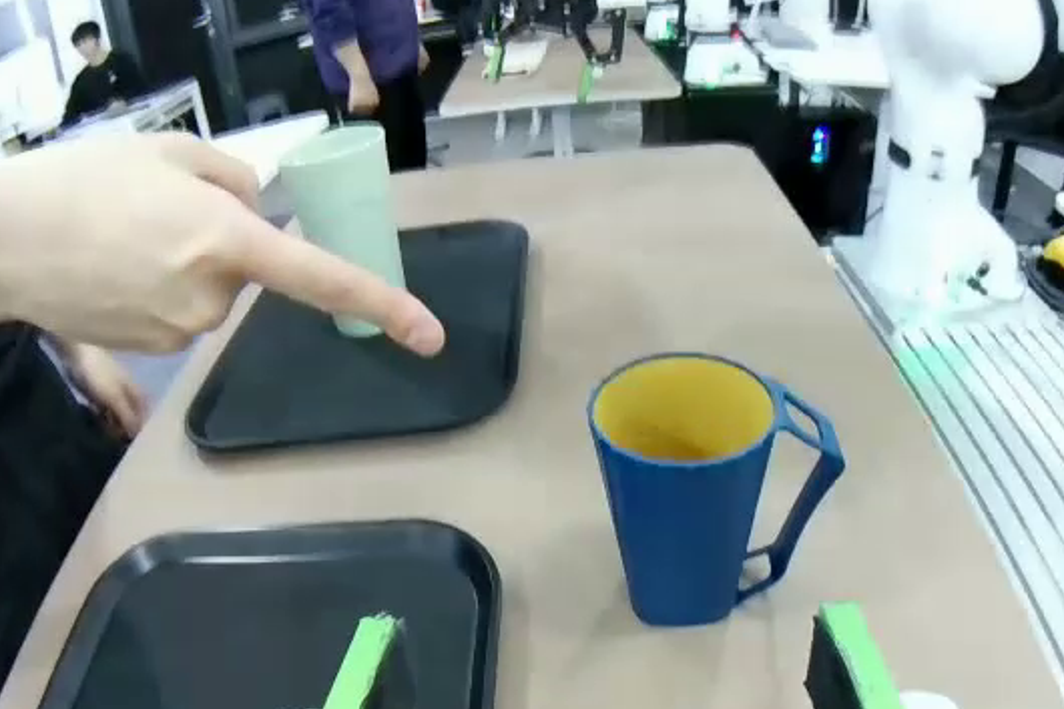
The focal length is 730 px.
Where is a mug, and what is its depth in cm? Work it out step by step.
Pixel: (683, 424)
Edges: (610, 506), (839, 452)
Apparent span = √((839 - 610)² + (506 - 452)²) = 235 px
Physical span ≈ 10.1 cm
Depth = focal length × physical span / apparent span = 730 × 10.1 / 235 = 31.4 cm
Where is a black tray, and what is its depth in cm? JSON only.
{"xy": [211, 635], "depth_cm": 35.0}
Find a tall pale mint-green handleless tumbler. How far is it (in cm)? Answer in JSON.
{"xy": [336, 175], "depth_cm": 49.4}
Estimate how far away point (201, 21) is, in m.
3.59
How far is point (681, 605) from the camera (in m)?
0.34
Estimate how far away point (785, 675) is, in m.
0.32
